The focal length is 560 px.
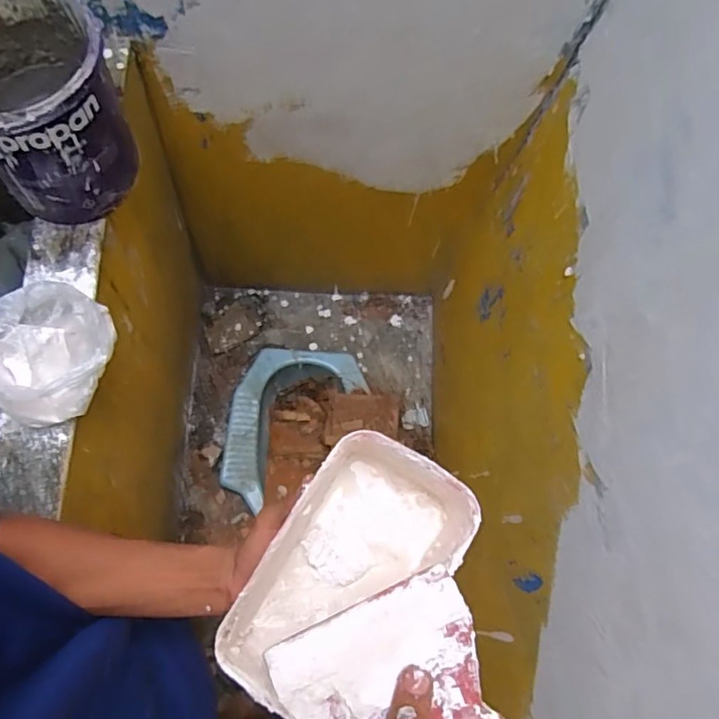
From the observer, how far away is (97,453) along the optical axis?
2.296ft

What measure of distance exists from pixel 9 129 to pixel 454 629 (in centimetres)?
61.2

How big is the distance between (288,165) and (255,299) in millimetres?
469

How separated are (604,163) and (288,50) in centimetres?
45.9

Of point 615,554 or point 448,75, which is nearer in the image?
point 615,554

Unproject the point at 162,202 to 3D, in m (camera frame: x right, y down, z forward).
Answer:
(-0.358, -0.273, 1.005)

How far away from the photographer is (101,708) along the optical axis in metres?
0.34

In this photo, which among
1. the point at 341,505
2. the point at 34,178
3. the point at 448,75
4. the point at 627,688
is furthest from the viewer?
the point at 448,75

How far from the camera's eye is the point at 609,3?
0.80 metres

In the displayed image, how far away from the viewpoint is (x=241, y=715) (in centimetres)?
57.8

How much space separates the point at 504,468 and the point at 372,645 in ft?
2.31

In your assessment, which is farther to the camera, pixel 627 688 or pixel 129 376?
pixel 129 376

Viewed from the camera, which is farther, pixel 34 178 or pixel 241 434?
pixel 241 434

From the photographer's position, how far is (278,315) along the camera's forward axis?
1.49 m

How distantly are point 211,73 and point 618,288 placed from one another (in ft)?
2.14

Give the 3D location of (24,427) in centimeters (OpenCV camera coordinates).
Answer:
(-40.6, 8.3, 62.1)

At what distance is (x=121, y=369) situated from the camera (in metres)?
0.78

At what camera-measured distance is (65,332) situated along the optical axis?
2.071ft

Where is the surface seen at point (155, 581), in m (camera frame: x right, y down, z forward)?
(-0.159, 0.173, 0.396)

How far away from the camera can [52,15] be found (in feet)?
2.12

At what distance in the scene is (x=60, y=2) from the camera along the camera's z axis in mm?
632

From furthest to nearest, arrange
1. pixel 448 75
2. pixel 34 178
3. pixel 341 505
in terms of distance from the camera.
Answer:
pixel 448 75, pixel 34 178, pixel 341 505

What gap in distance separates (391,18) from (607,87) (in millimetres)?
290
